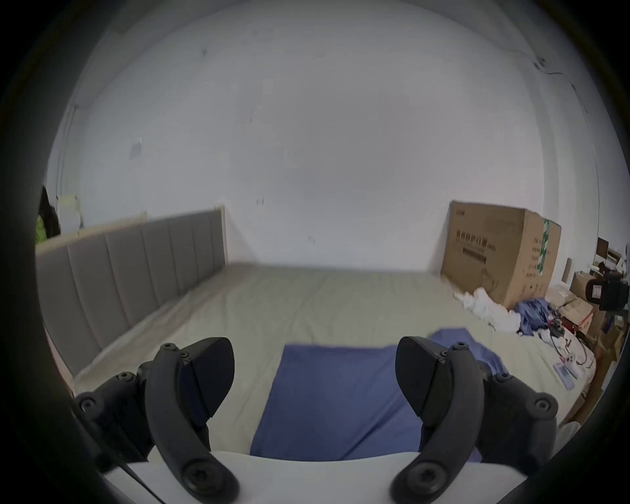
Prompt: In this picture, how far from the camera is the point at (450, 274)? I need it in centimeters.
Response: 100.9 centimetres

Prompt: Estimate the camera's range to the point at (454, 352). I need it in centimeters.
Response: 5.7 centimetres

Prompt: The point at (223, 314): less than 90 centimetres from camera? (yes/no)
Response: yes

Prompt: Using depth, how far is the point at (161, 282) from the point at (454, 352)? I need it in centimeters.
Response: 88.2 centimetres

